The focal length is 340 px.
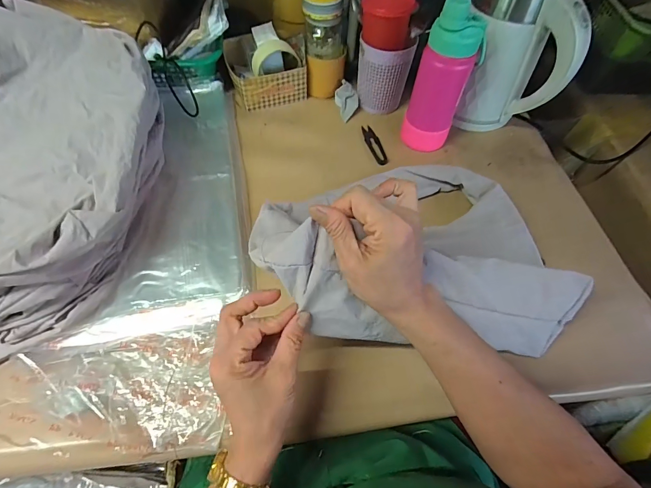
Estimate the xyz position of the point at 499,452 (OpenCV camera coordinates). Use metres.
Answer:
(0.144, 0.173, 0.283)

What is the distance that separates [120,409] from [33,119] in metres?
0.368

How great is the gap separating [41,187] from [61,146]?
55mm

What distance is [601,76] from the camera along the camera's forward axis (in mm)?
683

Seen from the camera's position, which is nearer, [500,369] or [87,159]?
[500,369]

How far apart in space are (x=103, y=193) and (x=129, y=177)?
0.033m

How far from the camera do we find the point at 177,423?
1.145ft

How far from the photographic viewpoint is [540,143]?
0.584 metres

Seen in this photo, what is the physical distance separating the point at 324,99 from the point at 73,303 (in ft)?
1.700

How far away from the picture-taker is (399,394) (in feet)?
1.262

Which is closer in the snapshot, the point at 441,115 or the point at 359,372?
the point at 359,372

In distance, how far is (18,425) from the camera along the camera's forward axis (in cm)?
29.8

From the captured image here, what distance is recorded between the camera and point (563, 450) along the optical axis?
0.859 feet

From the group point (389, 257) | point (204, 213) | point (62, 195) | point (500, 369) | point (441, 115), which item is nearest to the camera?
point (389, 257)

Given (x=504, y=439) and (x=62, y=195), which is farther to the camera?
(x=62, y=195)

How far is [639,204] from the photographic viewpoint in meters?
0.600

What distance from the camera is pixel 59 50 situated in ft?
1.551

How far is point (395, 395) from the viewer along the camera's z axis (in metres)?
0.385

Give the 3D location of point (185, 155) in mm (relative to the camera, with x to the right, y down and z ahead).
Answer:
(-219, -138, 532)

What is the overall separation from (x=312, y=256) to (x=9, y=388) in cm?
32.9

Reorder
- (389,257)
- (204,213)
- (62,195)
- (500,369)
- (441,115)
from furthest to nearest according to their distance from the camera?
(441,115) > (204,213) > (62,195) > (500,369) > (389,257)

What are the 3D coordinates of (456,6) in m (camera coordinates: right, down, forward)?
(0.163, -0.295, 0.423)

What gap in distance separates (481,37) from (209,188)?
42.3cm
